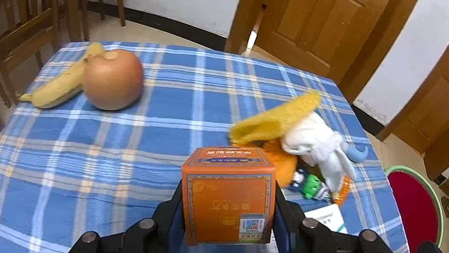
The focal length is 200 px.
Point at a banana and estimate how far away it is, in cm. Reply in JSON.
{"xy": [63, 87], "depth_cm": 17.5}
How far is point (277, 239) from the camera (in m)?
0.086
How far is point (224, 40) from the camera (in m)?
1.351
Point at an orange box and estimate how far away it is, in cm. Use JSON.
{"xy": [229, 186], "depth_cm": 9.0}
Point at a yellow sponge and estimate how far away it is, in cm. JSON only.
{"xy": [271, 124], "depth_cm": 16.7}
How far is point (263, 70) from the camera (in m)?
0.340
